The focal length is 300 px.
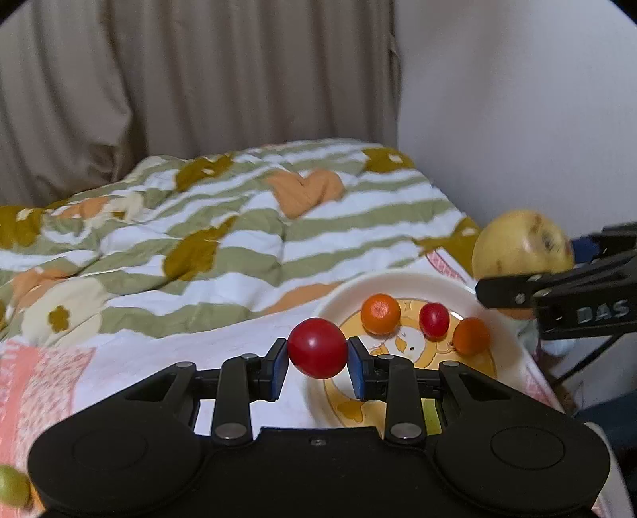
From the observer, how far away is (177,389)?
0.264 ft

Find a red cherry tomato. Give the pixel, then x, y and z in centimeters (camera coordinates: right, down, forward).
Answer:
[317,348], at (-0.1, 3.3, 13.8)

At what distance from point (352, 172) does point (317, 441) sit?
2.926ft

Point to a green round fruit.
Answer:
(12, 486)

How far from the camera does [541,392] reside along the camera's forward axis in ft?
0.695

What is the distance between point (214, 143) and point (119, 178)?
44.7cm

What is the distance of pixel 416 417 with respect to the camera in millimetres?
67

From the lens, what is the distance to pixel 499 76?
0.565 m

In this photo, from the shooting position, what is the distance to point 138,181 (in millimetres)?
903

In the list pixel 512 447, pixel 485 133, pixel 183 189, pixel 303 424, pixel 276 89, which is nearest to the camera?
pixel 512 447

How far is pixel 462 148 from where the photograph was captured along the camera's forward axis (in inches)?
32.90

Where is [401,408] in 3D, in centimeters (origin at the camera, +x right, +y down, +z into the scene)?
(2.2, 3.5, 7.3)

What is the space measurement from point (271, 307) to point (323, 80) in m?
1.061

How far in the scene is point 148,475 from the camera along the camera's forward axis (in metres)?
0.041

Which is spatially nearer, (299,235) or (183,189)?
(299,235)

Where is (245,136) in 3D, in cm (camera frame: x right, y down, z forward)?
(-32.3, -61.5, 116.6)

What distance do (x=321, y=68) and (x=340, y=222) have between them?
2.629ft

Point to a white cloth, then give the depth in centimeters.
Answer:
(199, 351), 27.6 centimeters

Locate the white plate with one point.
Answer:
[398, 285]

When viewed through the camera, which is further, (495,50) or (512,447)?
(495,50)

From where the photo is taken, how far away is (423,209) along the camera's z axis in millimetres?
729
